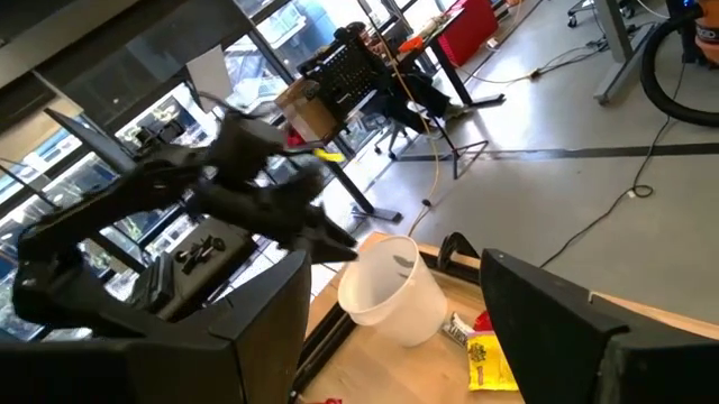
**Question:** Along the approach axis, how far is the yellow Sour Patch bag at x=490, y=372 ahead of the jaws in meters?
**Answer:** 0.247 meters

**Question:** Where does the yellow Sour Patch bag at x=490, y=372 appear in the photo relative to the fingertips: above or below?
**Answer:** Below

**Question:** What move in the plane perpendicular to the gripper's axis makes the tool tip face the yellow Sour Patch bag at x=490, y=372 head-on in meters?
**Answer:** Right: 0.140 meters / down: 0.295 meters

